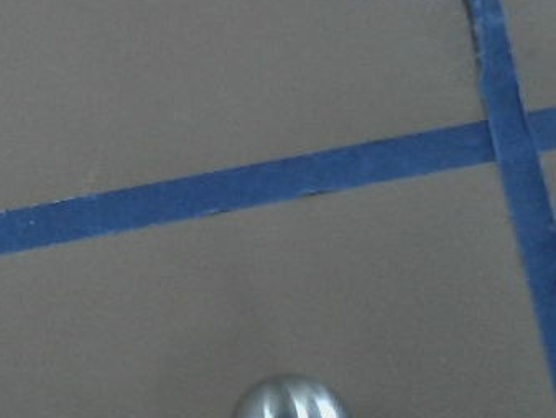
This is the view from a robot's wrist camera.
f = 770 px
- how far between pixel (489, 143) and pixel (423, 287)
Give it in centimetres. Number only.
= 3.7
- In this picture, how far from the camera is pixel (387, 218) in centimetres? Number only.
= 17.8
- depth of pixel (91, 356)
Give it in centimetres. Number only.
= 17.1
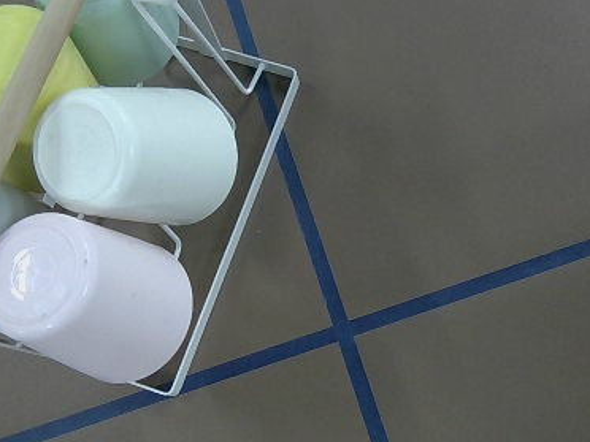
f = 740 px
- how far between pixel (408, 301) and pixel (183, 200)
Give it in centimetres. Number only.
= 16.1
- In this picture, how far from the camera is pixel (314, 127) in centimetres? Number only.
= 49.2
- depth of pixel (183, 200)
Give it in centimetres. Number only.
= 36.9
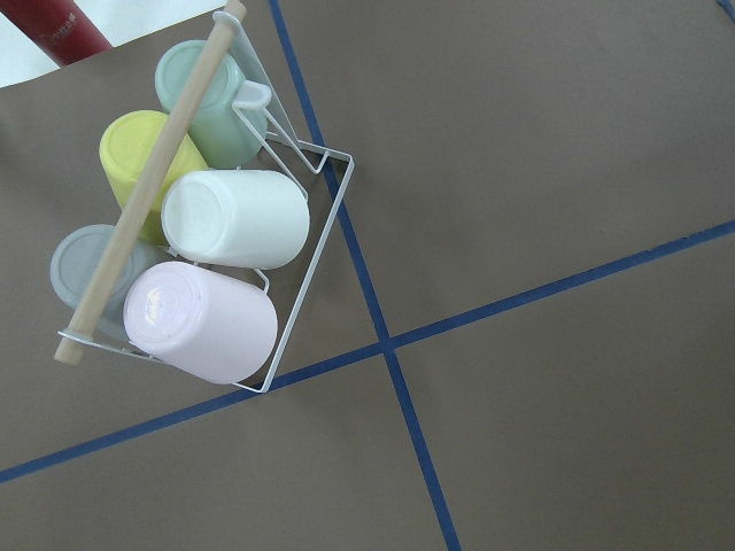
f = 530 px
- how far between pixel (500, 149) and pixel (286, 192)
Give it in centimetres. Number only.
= 21.5
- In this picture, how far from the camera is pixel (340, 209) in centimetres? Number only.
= 49.0
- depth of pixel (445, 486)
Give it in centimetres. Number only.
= 42.1
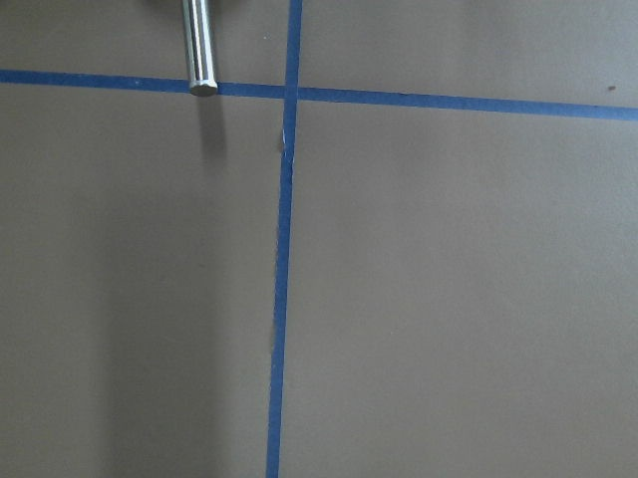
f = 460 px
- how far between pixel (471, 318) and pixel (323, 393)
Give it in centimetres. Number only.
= 13.3
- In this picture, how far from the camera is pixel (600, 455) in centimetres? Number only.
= 37.7
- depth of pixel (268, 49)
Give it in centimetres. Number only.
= 35.9
